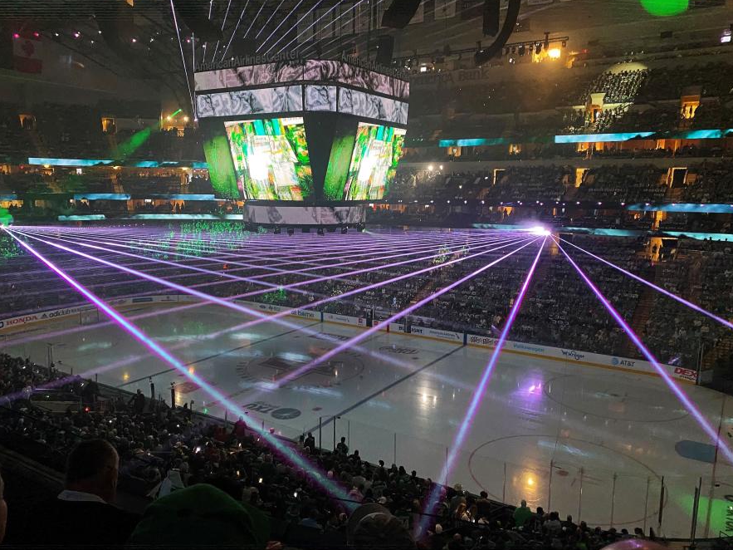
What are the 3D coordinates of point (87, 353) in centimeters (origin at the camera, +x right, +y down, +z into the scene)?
(-1128, 317, 2116)

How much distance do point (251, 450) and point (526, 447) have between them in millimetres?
7047

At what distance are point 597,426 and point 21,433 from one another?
1369 cm

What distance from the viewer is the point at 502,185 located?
3616 centimetres

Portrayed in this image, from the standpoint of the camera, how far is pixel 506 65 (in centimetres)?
3884

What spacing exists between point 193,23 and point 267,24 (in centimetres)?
1394

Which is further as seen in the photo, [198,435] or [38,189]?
[38,189]

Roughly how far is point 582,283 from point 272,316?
15.8m

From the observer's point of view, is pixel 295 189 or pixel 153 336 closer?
pixel 295 189

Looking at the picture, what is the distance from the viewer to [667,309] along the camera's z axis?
71.1 ft

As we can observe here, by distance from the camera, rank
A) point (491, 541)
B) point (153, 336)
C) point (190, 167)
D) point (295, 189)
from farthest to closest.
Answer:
point (190, 167), point (153, 336), point (295, 189), point (491, 541)

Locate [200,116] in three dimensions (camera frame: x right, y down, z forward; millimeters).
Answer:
(-5449, -5188, 17240)

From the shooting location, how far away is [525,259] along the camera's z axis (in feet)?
94.4

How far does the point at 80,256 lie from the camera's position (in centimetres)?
2995

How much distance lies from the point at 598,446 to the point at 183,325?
20.2m

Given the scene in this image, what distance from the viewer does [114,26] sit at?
23.9m

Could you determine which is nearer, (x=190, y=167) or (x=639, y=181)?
(x=639, y=181)

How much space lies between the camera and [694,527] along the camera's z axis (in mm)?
8289

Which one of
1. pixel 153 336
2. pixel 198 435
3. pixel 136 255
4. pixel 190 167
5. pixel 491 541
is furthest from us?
pixel 190 167

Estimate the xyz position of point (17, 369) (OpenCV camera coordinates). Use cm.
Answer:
(-996, 269, 1488)

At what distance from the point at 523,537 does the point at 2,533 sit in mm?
7250

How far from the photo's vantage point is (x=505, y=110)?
3786 cm

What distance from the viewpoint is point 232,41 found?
28.0 meters
